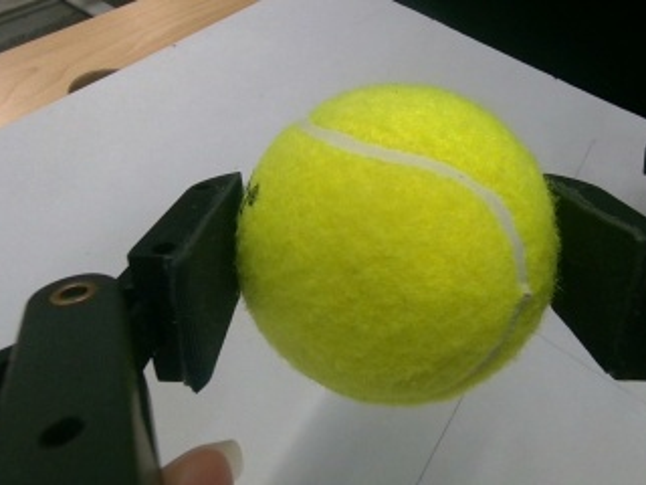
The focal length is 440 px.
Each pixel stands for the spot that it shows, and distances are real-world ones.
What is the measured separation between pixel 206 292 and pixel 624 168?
33.5 centimetres

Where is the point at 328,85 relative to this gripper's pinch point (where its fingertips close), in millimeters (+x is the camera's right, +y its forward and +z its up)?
(-10, 222, 113)

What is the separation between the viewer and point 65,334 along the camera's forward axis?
0.218 ft

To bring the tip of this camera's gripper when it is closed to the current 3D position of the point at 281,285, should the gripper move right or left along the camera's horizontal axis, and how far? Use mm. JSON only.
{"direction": "left", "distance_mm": 20}

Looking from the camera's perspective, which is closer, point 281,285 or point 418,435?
point 281,285

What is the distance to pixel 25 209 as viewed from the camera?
0.242 metres

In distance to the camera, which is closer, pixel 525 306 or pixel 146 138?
pixel 525 306

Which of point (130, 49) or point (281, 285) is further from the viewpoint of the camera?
point (130, 49)

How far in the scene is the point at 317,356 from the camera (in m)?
0.068

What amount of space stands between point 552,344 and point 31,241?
0.269 meters

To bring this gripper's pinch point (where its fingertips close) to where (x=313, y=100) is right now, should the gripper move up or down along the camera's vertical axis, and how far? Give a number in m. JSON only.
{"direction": "up", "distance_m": 0.098}

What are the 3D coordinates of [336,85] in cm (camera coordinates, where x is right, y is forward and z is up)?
(1.0, 33.0, 11.8)

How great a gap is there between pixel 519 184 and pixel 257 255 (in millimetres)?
42

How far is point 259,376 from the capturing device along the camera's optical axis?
0.197 meters

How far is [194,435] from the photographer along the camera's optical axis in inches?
7.14

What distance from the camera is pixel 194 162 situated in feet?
0.888

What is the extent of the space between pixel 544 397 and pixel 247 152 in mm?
216

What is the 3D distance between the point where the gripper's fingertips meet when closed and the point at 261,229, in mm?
44

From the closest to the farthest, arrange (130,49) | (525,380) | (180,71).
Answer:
(525,380), (180,71), (130,49)

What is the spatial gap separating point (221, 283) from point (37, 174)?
0.720ft

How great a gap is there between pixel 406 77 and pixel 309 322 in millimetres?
322

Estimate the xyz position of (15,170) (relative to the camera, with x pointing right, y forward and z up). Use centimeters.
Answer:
(-17.0, 25.7, 4.0)

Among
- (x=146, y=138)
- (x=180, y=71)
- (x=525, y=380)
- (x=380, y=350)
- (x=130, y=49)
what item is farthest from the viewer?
(x=130, y=49)

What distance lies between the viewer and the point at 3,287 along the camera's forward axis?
21.4cm

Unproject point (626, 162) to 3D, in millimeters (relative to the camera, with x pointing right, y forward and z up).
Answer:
(228, 308, 60)

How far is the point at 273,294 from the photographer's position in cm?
7.0

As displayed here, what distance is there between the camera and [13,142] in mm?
269
